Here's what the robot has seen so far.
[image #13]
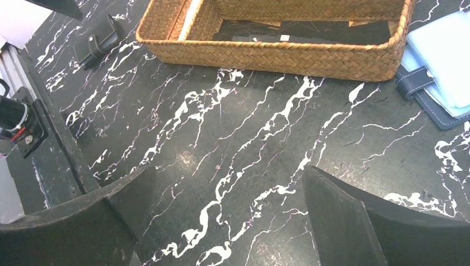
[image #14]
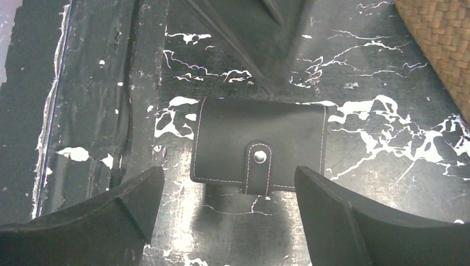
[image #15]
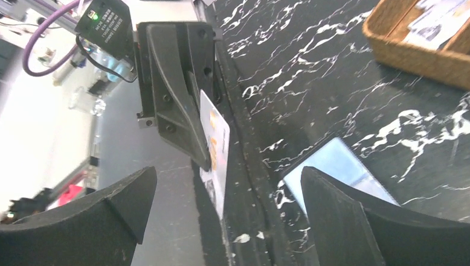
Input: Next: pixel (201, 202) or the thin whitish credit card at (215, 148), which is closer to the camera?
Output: Should be the thin whitish credit card at (215, 148).
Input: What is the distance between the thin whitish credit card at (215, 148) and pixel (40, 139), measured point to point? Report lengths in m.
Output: About 1.991 metres apart.
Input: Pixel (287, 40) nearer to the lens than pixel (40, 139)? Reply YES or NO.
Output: YES.
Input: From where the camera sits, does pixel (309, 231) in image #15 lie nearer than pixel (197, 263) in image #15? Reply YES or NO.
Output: YES.
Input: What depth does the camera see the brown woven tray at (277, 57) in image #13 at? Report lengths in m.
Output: I'd say 0.309 metres.
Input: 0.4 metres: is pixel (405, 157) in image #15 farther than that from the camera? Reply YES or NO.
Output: NO.
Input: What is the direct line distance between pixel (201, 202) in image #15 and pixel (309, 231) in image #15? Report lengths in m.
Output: Estimated: 0.211 metres.
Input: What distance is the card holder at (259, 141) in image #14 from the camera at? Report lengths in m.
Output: 0.209 metres or so.
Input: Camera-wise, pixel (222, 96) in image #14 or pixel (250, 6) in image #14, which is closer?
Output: Pretty sure it's pixel (250, 6) in image #14.
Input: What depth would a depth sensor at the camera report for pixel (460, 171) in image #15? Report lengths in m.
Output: The camera is 0.271 metres from pixel (460, 171) in image #15.
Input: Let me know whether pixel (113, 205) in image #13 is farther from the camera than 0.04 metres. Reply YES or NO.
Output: YES.
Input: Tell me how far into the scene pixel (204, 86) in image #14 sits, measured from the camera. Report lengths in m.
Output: 0.243 metres or so.
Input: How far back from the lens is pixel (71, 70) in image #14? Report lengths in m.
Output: Somewhere near 0.252 metres.
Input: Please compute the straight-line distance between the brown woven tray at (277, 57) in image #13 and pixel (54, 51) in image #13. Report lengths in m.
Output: Roughly 0.576 metres.
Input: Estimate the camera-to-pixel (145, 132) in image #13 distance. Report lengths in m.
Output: Around 0.411 metres.
